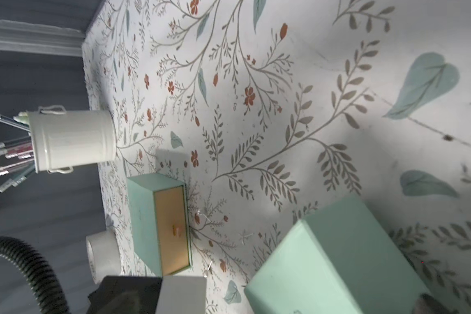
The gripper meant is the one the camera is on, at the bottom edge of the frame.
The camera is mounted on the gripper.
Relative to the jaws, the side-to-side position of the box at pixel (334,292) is 1.9 cm right.
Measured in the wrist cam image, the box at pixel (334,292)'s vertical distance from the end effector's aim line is 0.4 cm up.
